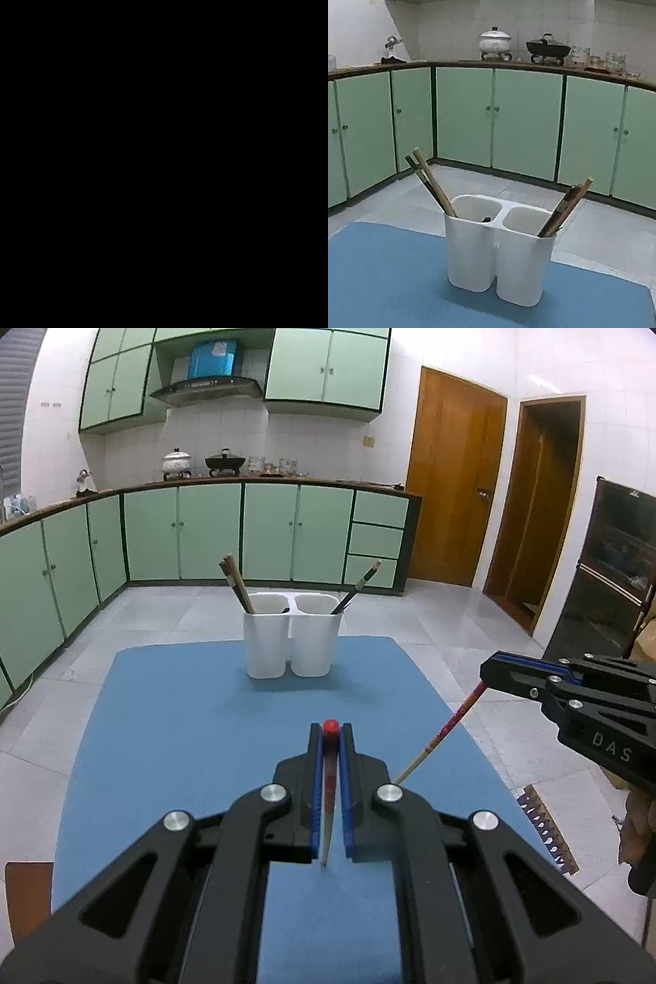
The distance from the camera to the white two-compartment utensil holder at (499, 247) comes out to 0.4 metres.
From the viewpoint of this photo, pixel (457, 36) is 2.9 metres away.
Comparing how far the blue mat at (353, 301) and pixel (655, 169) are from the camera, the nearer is the blue mat at (353, 301).
